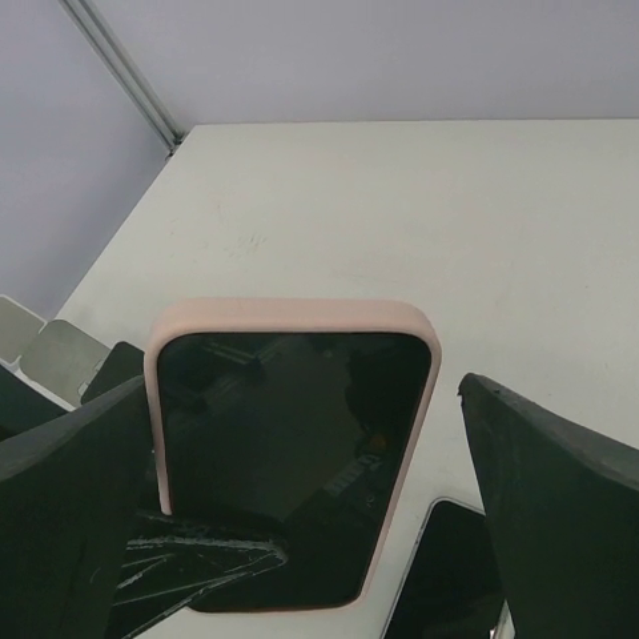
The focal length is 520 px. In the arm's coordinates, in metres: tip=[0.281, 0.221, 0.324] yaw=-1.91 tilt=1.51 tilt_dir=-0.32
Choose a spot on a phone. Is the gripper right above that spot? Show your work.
Phone: at (289, 402)
Where the gripper would land: (310, 387)
Gap right in the image ≈ -0.003 m
Gap up in the image ≈ -0.009 m
Image right, in the arm's axes = (cos(yaw), sin(yaw)) = (cos(-1.91), sin(-1.91)) = (-0.333, -0.943)
Image up, in the arm's axes = (-sin(yaw), cos(yaw)) = (0.943, -0.333)
Move = gap right × image right + gap up × image up = -0.003 × (-0.333, -0.943) + (-0.009) × (0.943, -0.333) = (-0.007, 0.006) m
Goal = tip + move = (0.281, 0.221) + (-0.007, 0.006) = (0.274, 0.227) m
Length of the move = √((-0.007)² + 0.006²) = 0.009 m
Lined up (within 0.02 m)? 0.009 < 0.02, so yes
